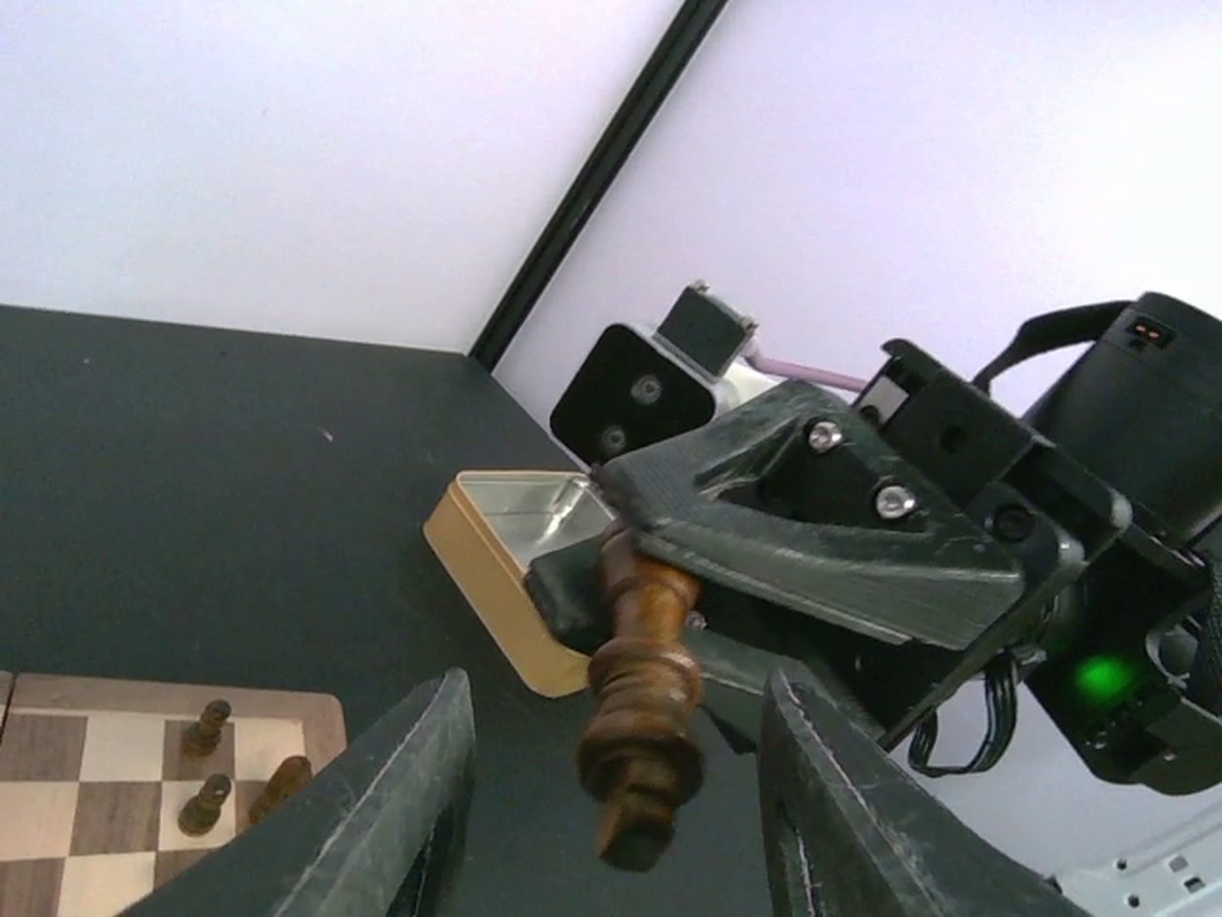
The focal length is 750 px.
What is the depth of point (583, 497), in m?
0.732
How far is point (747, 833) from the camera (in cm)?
54.6
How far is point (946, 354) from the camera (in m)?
0.724
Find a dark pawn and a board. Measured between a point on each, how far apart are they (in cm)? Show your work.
Dark pawn: pixel (201, 812), depth ≈ 30.4 cm
Board: pixel (100, 778), depth ≈ 30.5 cm
Difference in the image plane ≈ 4.4 cm
Depth difference = 30.5 - 30.4 = 0.1 cm
Total distance = √(difference in the image plane² + depth difference²) = √(4.4² + 0.1²) = 4.4 cm
